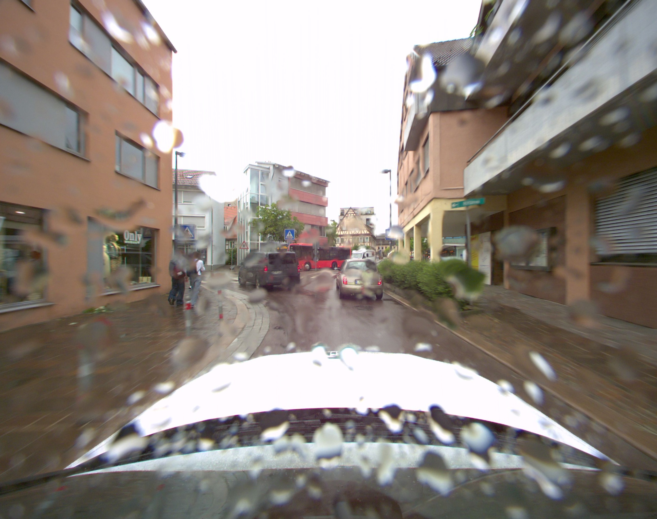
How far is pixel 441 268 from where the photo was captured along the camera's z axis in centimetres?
678

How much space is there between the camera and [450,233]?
1852 cm

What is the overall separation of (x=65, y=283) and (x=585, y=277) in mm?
12808

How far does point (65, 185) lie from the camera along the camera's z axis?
6272mm

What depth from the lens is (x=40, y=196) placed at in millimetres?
5723

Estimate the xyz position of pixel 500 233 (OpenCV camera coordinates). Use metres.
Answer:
(7.13, -1.01, 10.44)

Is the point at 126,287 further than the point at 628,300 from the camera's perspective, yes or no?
Yes

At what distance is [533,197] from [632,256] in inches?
128

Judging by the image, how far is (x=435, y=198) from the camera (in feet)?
31.0

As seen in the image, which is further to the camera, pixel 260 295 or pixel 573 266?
pixel 260 295

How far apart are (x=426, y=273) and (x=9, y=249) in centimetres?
1044

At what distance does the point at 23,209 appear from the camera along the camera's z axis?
18.0ft

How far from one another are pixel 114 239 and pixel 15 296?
128 inches

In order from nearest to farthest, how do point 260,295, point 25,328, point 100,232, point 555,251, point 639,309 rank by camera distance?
point 639,309 → point 25,328 → point 555,251 → point 100,232 → point 260,295

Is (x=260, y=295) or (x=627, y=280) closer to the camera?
(x=627, y=280)

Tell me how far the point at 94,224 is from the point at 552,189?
13.1 metres

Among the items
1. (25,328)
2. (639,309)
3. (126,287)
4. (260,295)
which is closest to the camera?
(639,309)

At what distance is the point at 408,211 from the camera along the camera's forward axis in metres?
15.5

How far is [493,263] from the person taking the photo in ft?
34.3

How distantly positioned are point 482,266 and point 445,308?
21.2 ft

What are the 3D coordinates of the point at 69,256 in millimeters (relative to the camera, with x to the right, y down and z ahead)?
(-6823, -28, 6358)

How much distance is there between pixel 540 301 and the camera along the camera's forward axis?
6.90 m

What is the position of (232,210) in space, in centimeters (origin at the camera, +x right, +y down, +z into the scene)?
(-1824, -845, 4439)
